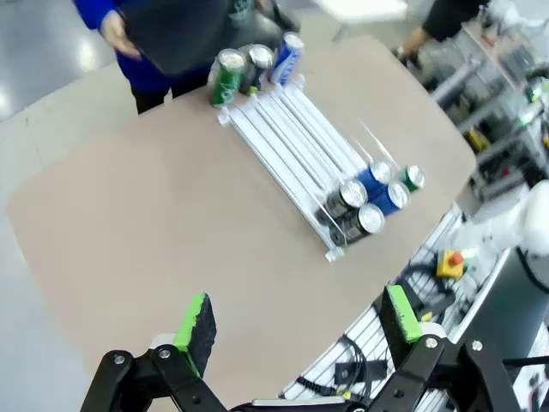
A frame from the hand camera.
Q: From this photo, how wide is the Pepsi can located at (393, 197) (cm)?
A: approx. 4.6 centimetres
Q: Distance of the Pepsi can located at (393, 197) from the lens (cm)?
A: approx. 52.1 centimetres
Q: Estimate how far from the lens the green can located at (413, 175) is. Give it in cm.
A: approx. 55.6 centimetres
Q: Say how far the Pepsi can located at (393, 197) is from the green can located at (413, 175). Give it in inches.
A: approx. 3.2 inches
